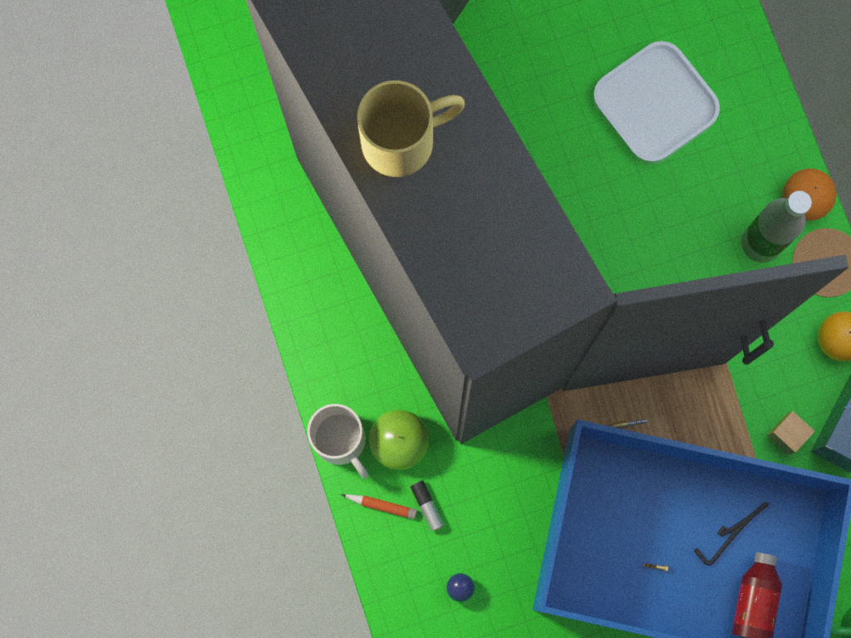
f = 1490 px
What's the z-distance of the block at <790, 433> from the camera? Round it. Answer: about 2.1 m
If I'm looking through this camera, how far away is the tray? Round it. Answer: about 2.2 m
